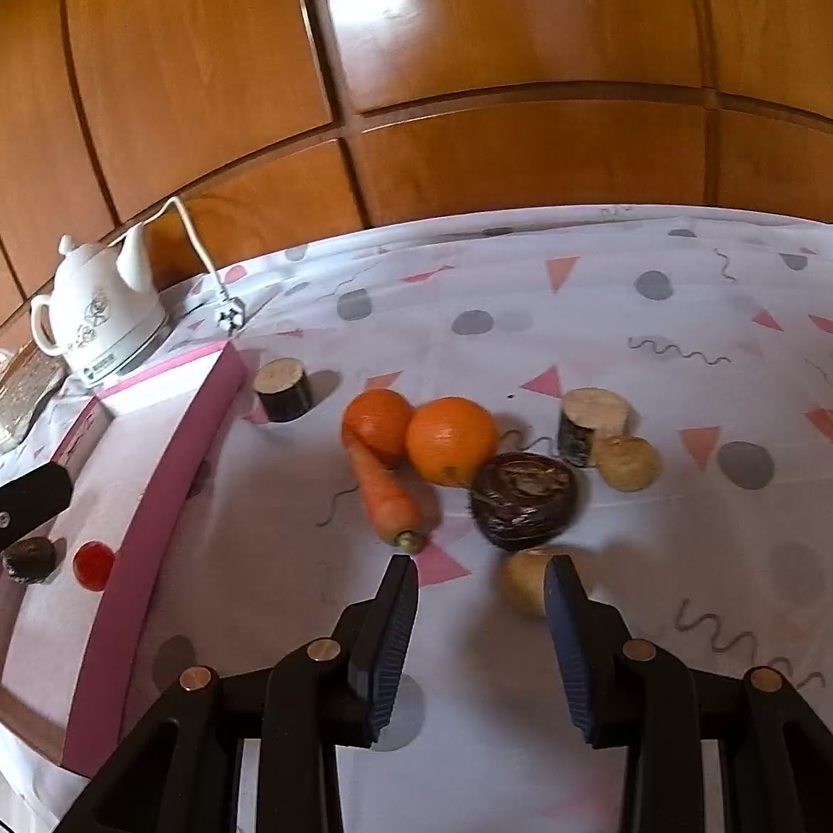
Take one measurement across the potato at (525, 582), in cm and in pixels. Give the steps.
Physical span: about 2.3 cm
Opposite edges: (515, 606), (541, 548)
Apparent span = sqrt((541 - 515)^2 + (606 - 548)^2) = 64 px
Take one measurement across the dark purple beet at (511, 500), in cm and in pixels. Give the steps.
Physical span: about 4.5 cm
Opposite edges: (471, 511), (579, 484)
Apparent span = sqrt((579 - 471)^2 + (511 - 484)^2) = 111 px
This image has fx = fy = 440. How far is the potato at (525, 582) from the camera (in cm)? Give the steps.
Depth = focal length * physical span / apparent span = 440 * 2.3 / 64 = 15.8 cm
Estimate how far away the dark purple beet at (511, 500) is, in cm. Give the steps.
Depth = focal length * physical span / apparent span = 440 * 4.5 / 111 = 17.8 cm
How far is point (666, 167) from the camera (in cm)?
36.2
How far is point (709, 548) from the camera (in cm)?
15.6
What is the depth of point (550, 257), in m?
0.302
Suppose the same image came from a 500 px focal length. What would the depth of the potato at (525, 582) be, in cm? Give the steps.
Depth = focal length * physical span / apparent span = 500 * 2.3 / 64 = 18.0 cm
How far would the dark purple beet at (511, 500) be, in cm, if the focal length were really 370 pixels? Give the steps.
Depth = focal length * physical span / apparent span = 370 * 4.5 / 111 = 15.0 cm
